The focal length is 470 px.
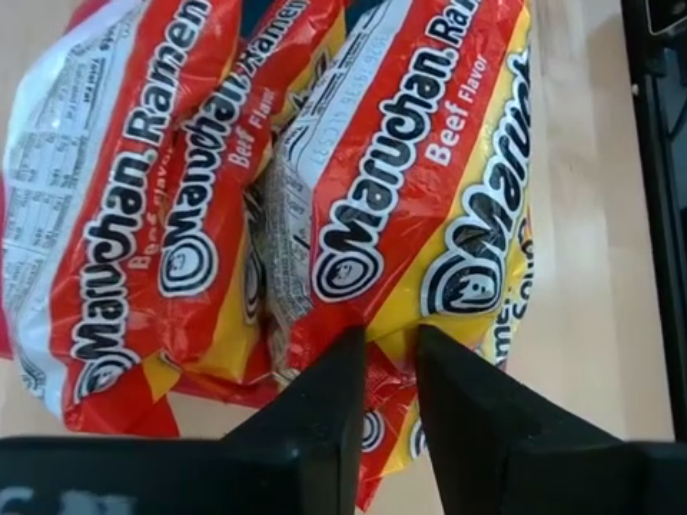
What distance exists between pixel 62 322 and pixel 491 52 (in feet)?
0.38

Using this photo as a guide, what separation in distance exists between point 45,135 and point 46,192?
0.60 inches

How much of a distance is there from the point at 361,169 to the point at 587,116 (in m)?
0.30

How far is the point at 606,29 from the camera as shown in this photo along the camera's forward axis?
36.2 cm

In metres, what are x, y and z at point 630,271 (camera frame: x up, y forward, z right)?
(-0.010, 0.318, 0.199)

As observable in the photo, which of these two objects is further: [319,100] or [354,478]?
[319,100]

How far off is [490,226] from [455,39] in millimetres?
45

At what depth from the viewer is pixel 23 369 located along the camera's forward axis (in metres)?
0.11

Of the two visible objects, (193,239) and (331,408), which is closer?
(331,408)

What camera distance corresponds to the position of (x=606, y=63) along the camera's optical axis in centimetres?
35.3

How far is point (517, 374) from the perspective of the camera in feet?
0.87

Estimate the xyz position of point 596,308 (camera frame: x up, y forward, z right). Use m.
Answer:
(-0.033, 0.299, 0.165)

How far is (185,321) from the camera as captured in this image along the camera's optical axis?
100 millimetres

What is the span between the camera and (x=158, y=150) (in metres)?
0.11

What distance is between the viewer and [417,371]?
9.9cm

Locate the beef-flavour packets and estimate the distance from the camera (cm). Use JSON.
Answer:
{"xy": [398, 186], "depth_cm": 9.6}

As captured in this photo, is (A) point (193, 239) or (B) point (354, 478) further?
(A) point (193, 239)

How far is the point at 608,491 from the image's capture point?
0.127 ft
